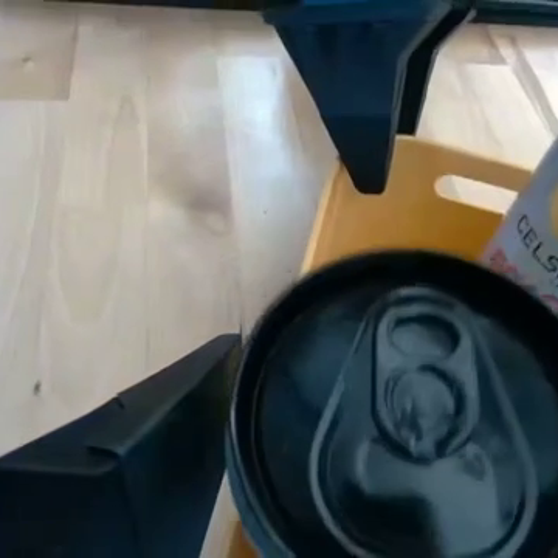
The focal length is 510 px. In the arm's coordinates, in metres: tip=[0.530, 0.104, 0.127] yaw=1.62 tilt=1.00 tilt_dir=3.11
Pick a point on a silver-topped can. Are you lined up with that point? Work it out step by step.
Silver-topped can: pixel (422, 406)
Where the gripper would land, going straight down: (387, 364)
Offset right in the image ≈ 0.001 m
Offset up in the image ≈ -0.018 m
Image right, in the arm's axes = (cos(yaw), sin(yaw)) = (cos(1.62), sin(1.62)) = (-0.049, 0.999)
Image up, in the arm's axes = (-sin(yaw), cos(yaw)) = (-0.999, -0.049)
Move = offset right · image right + offset up · image up = 0.001 · (-0.049, 0.999) + (-0.018) · (-0.999, -0.049) = (0.018, 0.002) m
Goal = tip + move = (0.530, 0.104) + (0.018, 0.002) = (0.548, 0.106) m
Distance to move = √(0.018² + 0.002²) = 0.018 m
Lined up (within 0.02 m)? 0.018 < 0.02, so yes
